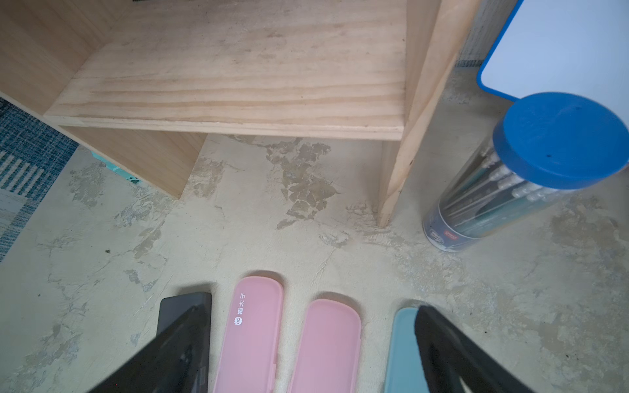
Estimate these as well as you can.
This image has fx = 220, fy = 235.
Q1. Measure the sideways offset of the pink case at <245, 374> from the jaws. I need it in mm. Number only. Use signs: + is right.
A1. -85

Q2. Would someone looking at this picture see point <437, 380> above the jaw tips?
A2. no

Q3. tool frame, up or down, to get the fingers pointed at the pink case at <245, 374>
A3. down

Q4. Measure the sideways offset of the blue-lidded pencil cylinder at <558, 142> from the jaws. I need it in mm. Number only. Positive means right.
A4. 160

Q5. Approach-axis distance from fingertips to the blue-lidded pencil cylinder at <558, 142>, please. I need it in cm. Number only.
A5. 8.2

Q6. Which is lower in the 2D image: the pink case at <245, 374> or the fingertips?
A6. the pink case at <245, 374>

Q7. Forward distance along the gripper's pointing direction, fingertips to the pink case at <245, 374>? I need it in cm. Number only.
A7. 9.5

